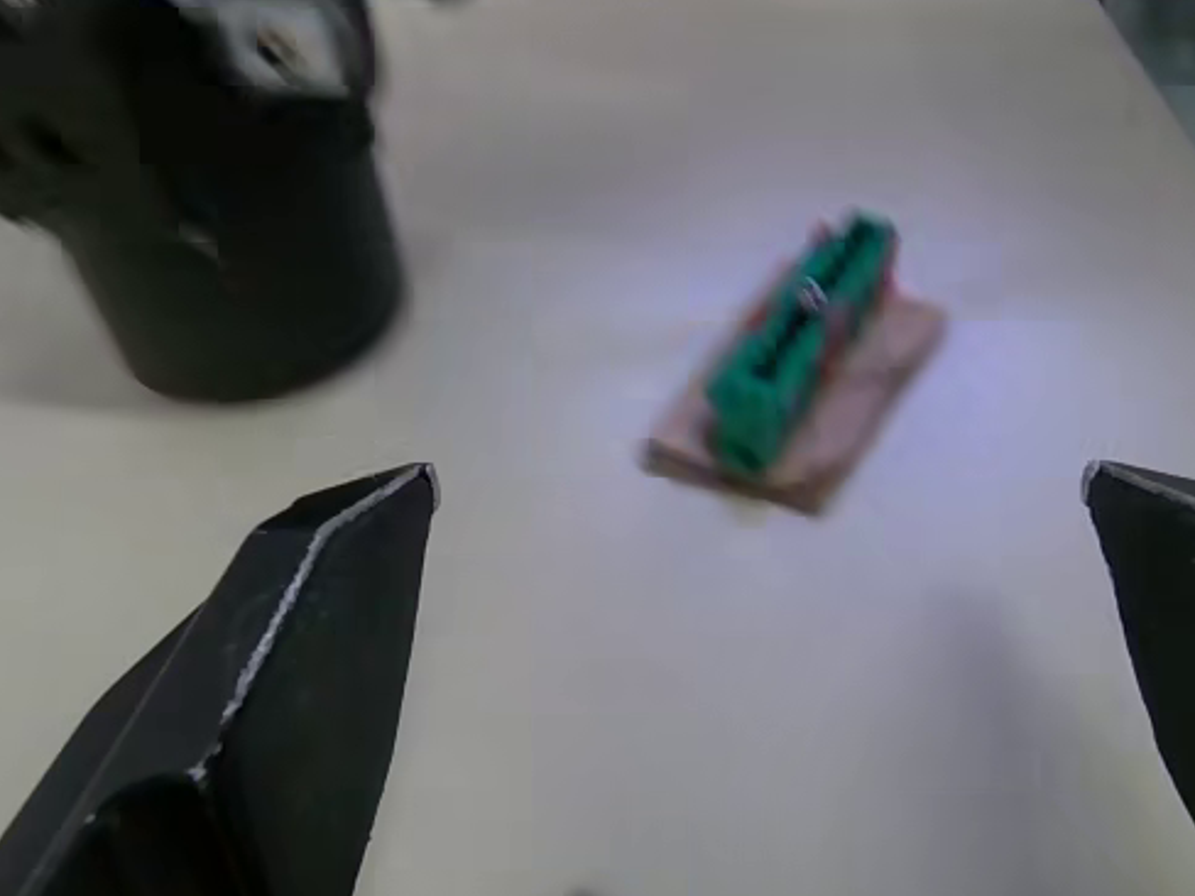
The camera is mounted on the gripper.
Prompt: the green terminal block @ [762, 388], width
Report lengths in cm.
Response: 1.4

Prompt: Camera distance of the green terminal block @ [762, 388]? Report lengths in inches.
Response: 5.2

